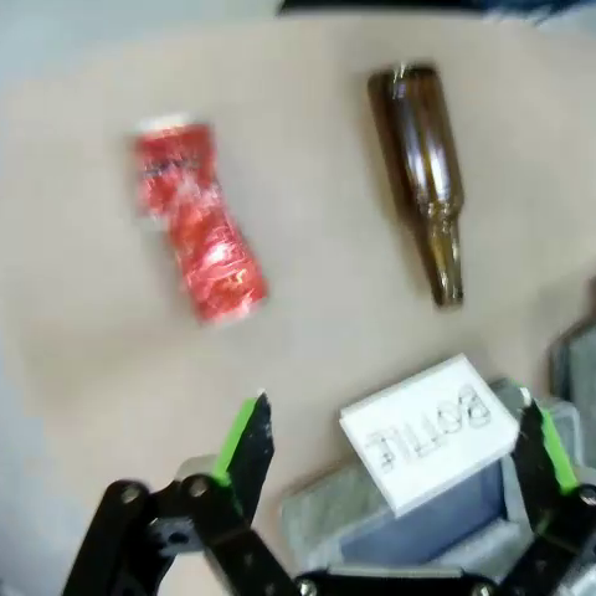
Which way does the brown bottle at (406, 93) travel if it's shoved outward, away from the photo's middle, right or left?
Right.
Hit the brown bottle at (406, 93) from its left side, as seen in the image: would it move toward the picture's middle?
No.
